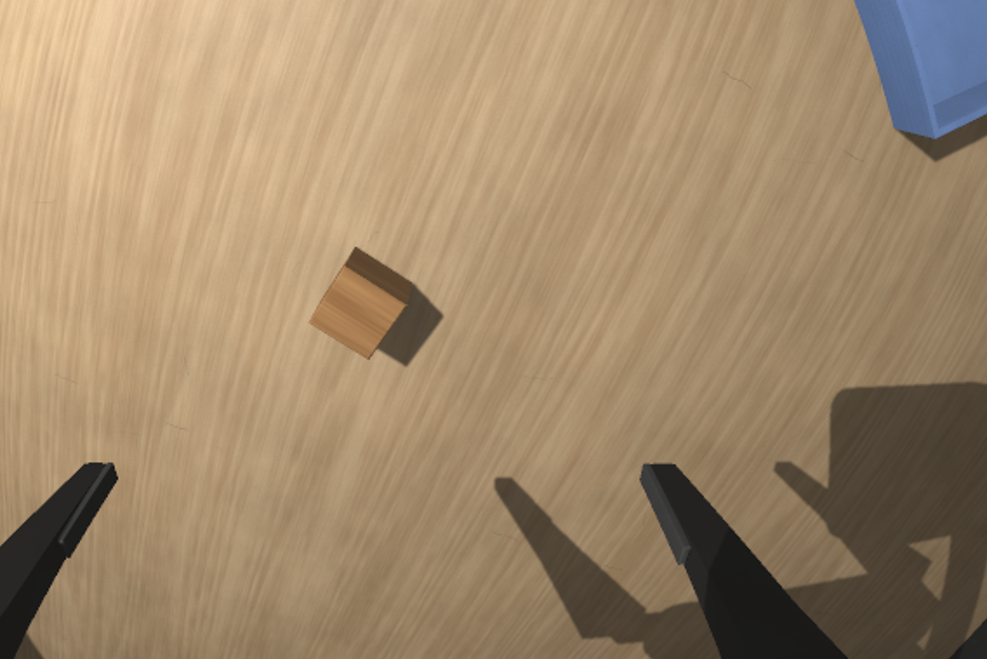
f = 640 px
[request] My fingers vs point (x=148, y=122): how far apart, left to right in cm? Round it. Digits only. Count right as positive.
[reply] -11
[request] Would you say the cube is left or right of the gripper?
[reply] left
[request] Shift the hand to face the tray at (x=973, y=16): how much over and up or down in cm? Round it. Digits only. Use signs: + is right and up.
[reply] (+28, +13)
